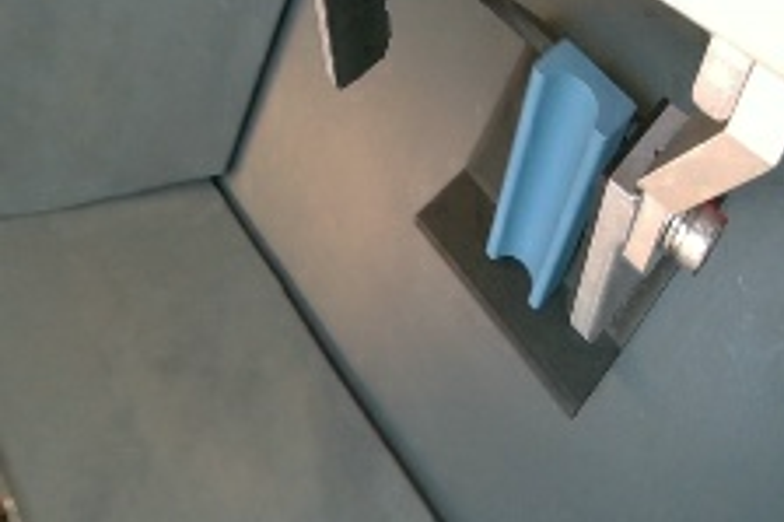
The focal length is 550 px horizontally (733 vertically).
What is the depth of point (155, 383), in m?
0.390
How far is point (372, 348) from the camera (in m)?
0.385
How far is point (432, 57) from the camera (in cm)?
34.1
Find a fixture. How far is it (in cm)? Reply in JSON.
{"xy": [502, 250], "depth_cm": 29.8}
